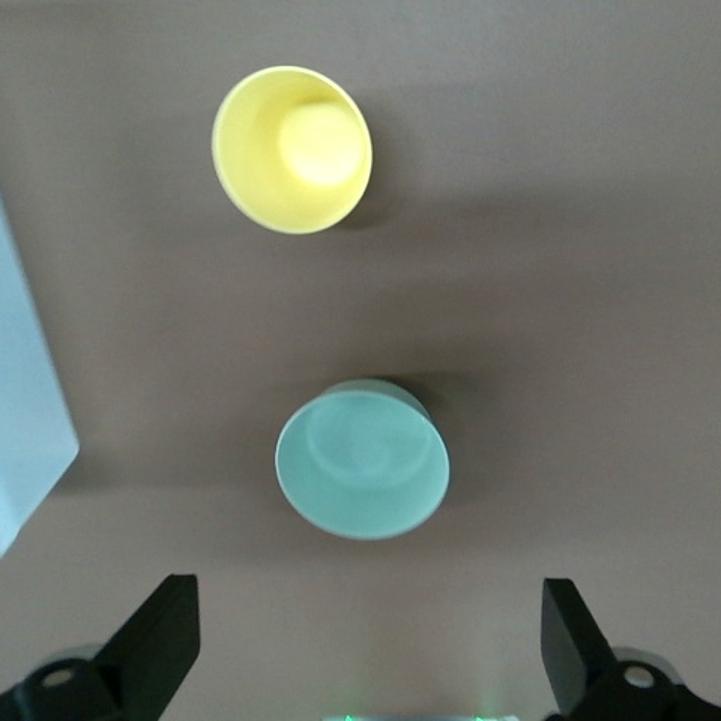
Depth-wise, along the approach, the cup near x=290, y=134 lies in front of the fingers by 20.1 cm.
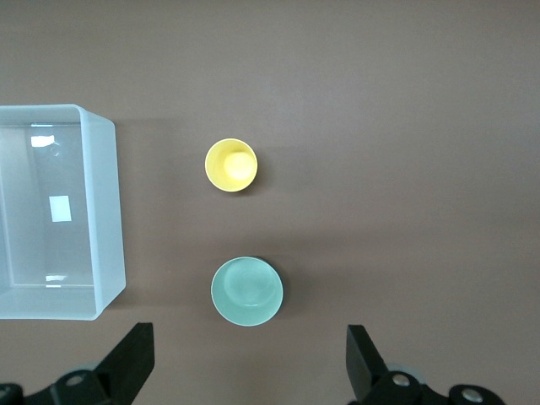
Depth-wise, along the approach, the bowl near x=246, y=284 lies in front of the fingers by 41.8 cm.
